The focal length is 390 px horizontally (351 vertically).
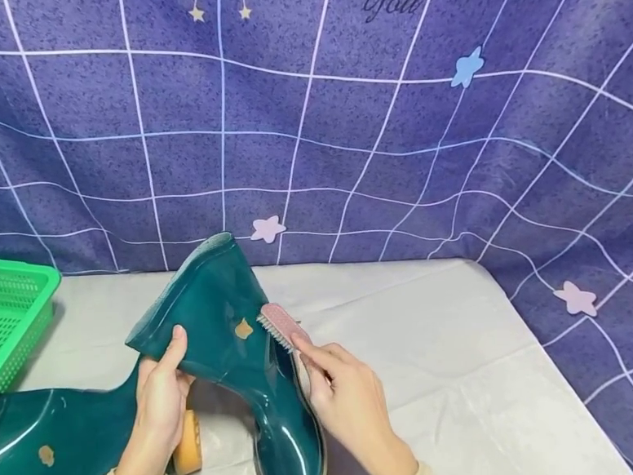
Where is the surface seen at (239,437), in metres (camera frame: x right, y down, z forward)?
(-0.103, 0.295, 0.520)

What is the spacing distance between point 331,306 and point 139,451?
40.1 cm

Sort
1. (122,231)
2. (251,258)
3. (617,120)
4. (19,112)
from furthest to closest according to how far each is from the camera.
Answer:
(251,258), (122,231), (617,120), (19,112)

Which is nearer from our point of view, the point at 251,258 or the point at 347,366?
the point at 347,366

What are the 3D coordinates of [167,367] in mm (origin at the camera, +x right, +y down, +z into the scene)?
(-149, 143, 377)

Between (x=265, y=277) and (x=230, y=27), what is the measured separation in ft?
1.556

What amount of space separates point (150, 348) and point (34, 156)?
0.330 meters

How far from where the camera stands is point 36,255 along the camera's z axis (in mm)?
627

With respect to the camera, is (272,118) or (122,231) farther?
(122,231)

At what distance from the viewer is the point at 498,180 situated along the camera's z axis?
26.82 inches

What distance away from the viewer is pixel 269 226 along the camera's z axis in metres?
0.666

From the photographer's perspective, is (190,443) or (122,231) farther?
(122,231)

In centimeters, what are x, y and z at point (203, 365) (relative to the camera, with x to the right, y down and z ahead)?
(-12.8, 16.0, 43.2)

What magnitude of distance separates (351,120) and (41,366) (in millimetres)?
587

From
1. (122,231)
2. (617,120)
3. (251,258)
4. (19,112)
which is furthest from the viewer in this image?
(251,258)

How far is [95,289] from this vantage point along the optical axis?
2.149ft

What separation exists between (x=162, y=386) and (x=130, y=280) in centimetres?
37.6

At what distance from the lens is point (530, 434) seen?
58.8 centimetres

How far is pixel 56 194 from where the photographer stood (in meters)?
0.545

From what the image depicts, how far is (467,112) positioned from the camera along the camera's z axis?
54.7cm

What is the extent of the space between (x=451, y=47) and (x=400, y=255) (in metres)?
0.455

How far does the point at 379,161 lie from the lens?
0.553 metres

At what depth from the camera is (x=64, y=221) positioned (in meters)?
0.580
